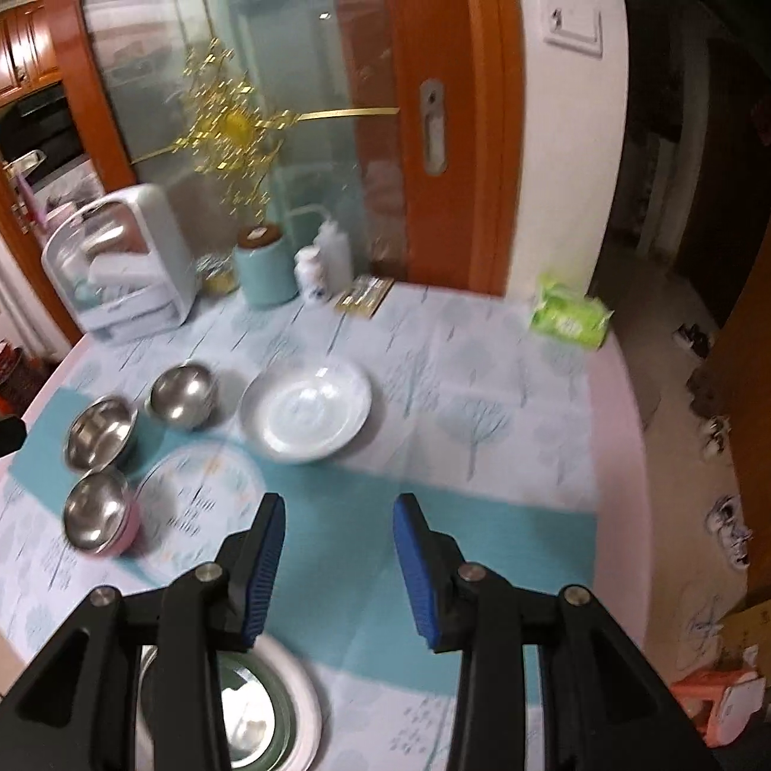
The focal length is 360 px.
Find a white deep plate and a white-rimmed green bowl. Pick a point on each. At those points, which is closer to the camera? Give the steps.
White deep plate: at (308, 410), depth ≈ 50.0 cm
White-rimmed green bowl: at (266, 712), depth ≈ 26.0 cm
Depths: 26.0 < 50.0
Closer: white-rimmed green bowl
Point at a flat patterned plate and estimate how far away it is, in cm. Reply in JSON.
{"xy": [201, 493], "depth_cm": 44.3}
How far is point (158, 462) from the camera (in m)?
0.480
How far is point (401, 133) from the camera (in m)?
0.447
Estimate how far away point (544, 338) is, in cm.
52.4
